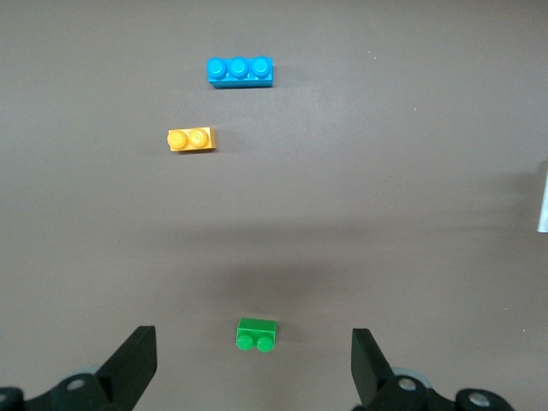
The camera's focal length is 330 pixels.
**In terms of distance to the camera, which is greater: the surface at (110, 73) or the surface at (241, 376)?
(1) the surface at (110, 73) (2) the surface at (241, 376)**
2

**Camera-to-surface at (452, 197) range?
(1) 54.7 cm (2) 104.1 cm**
1

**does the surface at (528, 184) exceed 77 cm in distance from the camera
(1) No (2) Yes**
1

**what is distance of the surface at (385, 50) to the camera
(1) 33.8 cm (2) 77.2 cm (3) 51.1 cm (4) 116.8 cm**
3

